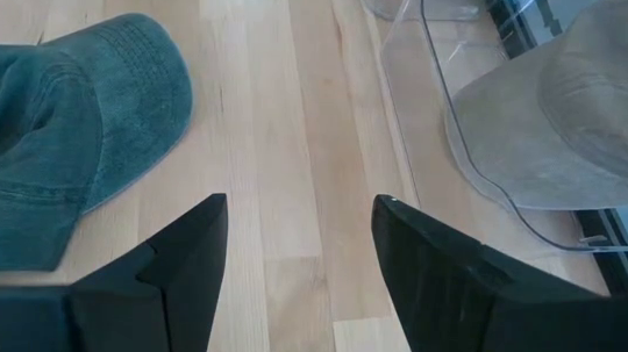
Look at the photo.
From the viewpoint of someone facing the lens, which side is the tan hat seen at 546,112 on when compared to the green hat seen at 34,124, right or left? left
Looking at this photo, which side of the green hat seen at 34,124 holds the tan hat seen at 546,112, left or right? right
